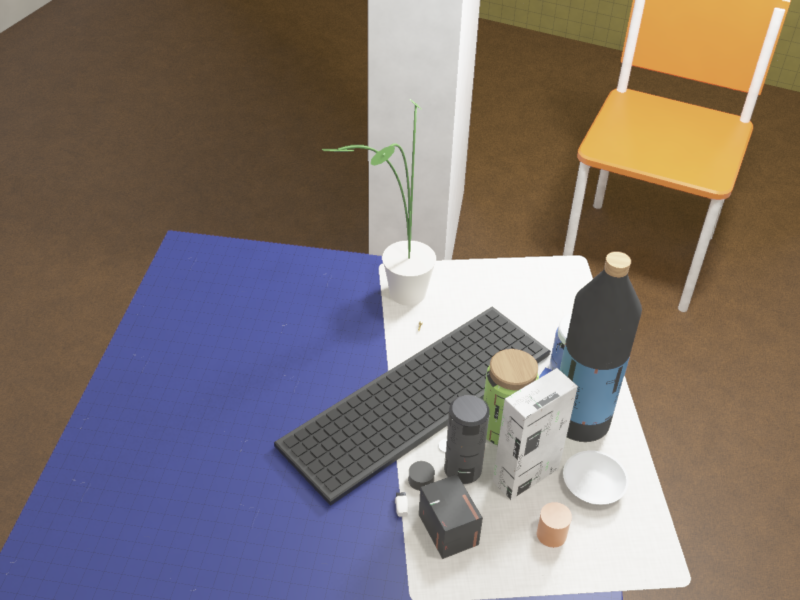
What's the camera's distance to the bottle located at (600, 347)?
Answer:
1.24 meters
In this picture, how far from the camera is the spot at (340, 429)?
Answer:
1.37 meters
How far is the plug located at (401, 504) from me, looking through this camera?
Answer:
1.28 meters
I'm wondering how far the plug located at (401, 504) is from the spot at (624, 482).
Answer:
0.31 meters
For this image, determine the depth of the spot at (392, 248).
Answer:
1.56 meters
Find the distance between the box located at (533, 433) and the camera.
Answer:
1.22 meters
Is the spot at (87, 114) nearer the camera than the spot at (304, 425), or is it the reverse?
Answer:
the spot at (304, 425)
